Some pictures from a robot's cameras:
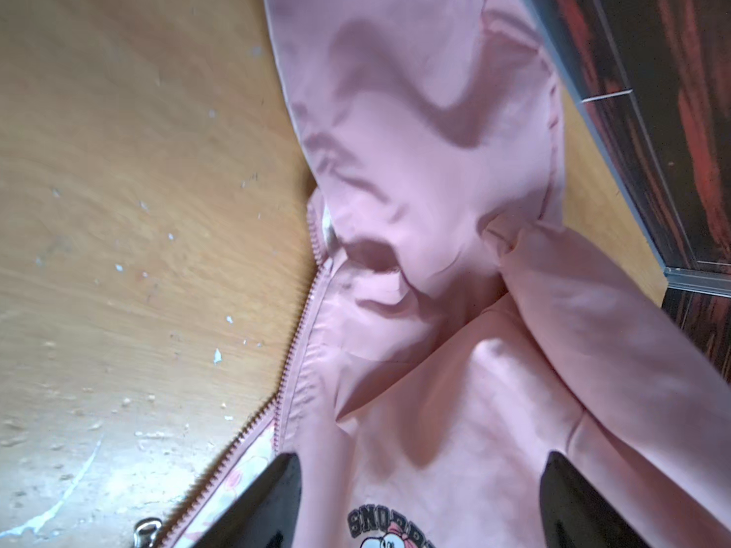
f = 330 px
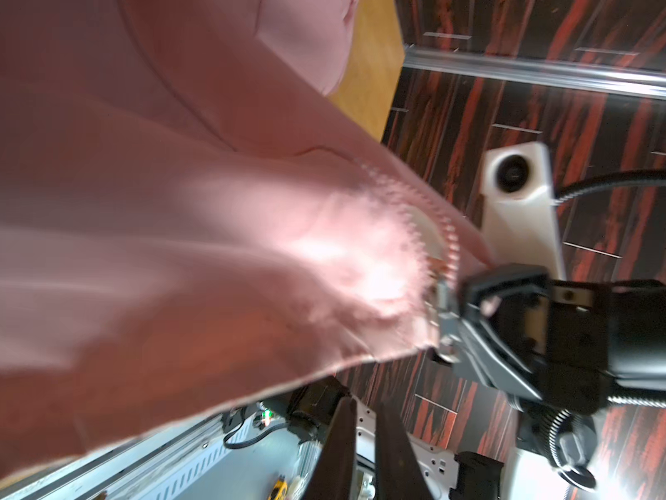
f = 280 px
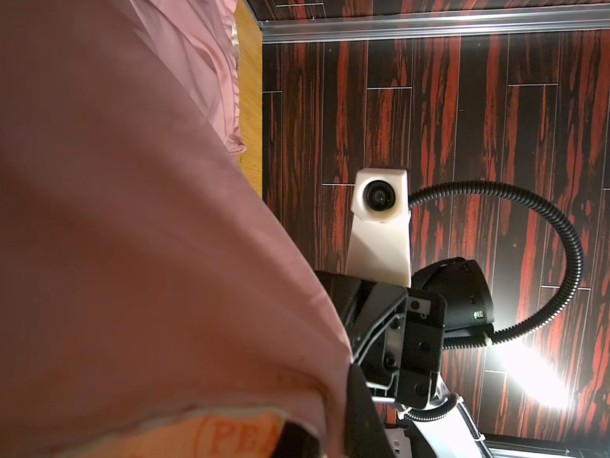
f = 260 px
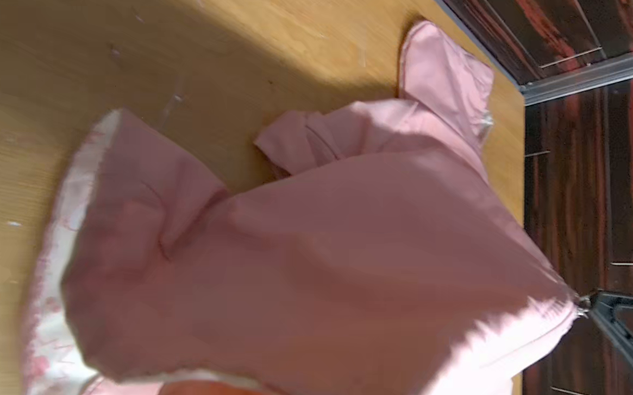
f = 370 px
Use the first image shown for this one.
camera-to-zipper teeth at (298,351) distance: 9 inches
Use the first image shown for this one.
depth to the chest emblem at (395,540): 7 inches
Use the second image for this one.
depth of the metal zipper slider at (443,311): 4 inches
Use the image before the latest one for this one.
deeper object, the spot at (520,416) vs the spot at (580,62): The spot at (520,416)
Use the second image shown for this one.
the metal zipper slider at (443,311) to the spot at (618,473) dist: 33 inches
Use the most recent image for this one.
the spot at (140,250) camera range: 10 inches
